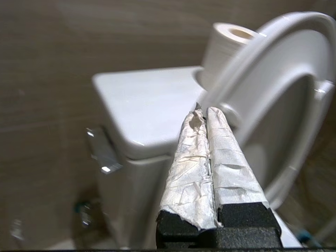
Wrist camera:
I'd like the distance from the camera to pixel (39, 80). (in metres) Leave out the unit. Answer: 0.439
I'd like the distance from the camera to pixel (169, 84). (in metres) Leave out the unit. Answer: 0.402
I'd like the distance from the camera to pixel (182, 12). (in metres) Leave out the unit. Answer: 0.475
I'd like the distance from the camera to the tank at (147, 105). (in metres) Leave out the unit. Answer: 0.340
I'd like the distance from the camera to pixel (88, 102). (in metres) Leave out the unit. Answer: 0.520
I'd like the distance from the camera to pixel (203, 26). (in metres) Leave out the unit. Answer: 0.521
